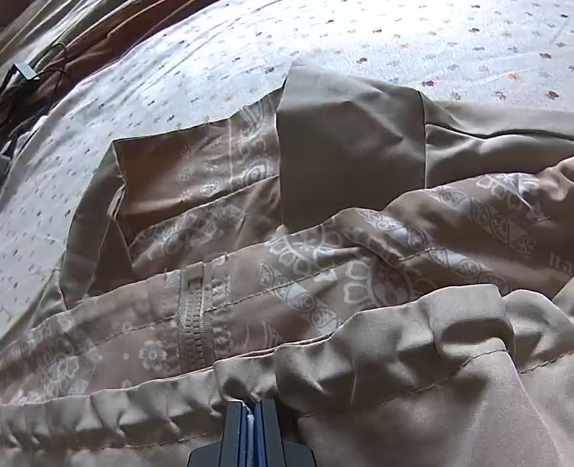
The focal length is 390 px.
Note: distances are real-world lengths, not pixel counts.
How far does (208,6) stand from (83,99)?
195 millimetres

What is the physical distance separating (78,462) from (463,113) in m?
0.206

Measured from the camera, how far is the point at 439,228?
4.65 inches

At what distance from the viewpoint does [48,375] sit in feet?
0.489

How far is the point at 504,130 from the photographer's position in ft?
0.431

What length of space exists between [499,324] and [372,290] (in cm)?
4.2

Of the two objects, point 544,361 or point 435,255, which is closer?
point 544,361

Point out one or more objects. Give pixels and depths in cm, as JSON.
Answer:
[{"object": "beige zipper", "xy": [194, 328], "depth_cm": 13.0}, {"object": "floral sheet", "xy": [432, 6], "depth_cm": 25.2}]

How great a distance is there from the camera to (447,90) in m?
0.189

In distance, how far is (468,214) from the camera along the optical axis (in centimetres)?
11.6

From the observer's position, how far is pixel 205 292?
139 mm

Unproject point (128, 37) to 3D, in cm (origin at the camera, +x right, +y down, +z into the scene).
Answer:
(-21.4, -29.5, 47.8)

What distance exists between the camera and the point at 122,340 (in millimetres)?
140

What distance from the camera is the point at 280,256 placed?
139 millimetres

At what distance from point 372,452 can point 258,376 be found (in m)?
0.040

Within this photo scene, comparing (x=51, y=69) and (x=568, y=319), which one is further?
(x=51, y=69)

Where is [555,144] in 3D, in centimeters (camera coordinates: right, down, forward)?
(10.1, -3.9, 11.9)

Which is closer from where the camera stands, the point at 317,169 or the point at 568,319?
the point at 568,319
